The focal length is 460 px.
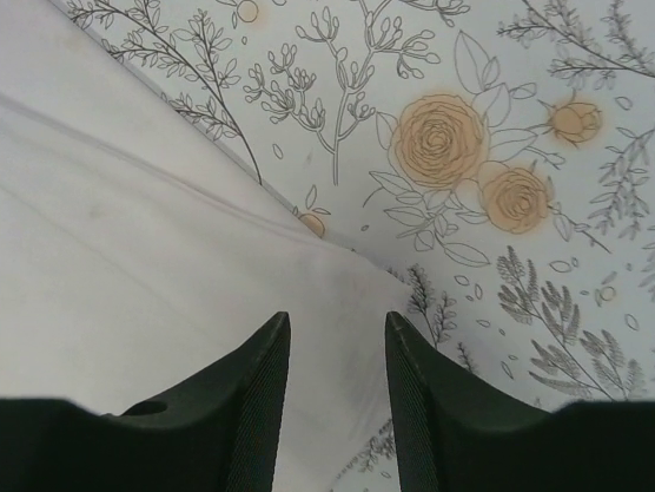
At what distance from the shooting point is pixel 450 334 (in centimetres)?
20.2

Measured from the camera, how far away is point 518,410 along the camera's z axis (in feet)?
0.24

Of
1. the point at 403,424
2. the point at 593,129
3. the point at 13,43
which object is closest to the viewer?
the point at 403,424

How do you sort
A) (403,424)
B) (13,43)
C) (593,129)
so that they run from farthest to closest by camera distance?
1. (13,43)
2. (593,129)
3. (403,424)

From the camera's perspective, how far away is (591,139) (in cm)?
18.8

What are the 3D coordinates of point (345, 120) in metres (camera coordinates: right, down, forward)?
(0.008, -0.053, 0.198)

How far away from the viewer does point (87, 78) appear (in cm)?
20.6

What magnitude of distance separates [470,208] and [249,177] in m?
0.10

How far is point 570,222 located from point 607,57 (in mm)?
67

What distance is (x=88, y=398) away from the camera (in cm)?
22.2

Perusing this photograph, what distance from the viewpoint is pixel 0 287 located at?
0.22 m

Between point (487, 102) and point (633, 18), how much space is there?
0.07 metres

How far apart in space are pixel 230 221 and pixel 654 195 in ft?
0.59

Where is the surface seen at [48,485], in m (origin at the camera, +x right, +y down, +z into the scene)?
(-0.020, 0.018, 0.034)

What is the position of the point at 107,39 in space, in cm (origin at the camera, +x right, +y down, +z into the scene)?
(-9.5, -8.9, 20.4)

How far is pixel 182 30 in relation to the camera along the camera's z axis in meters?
0.20

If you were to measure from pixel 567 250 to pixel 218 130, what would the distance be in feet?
0.52

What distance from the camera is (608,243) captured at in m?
0.19

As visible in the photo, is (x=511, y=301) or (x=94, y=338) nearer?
(x=511, y=301)

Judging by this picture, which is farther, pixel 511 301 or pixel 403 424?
pixel 511 301

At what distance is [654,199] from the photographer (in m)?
0.19

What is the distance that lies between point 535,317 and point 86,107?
218 millimetres

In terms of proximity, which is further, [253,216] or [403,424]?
[253,216]
